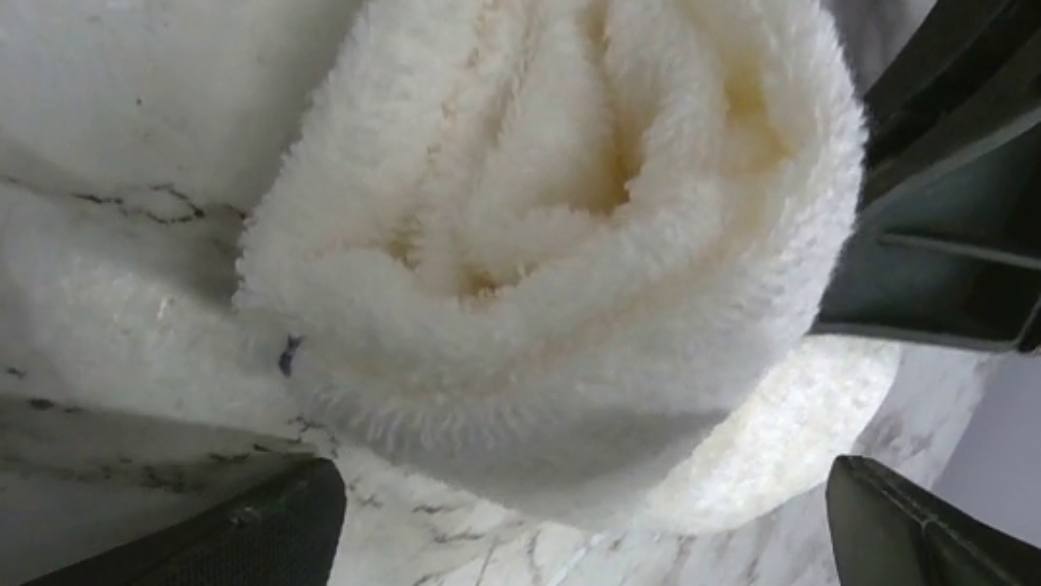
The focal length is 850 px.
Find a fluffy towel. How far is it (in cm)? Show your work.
Position in the image: (549, 230)
Opposite edges: (257, 211), (853, 211)
Apparent size = 853 - 257 = 596 px
Physical size ≈ 7.5 cm
Depth = focal length * physical size / apparent size = 850 * 7.5 / 596 = 10.7 cm
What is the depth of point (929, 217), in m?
0.188
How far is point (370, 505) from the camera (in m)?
0.164
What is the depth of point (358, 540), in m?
0.166
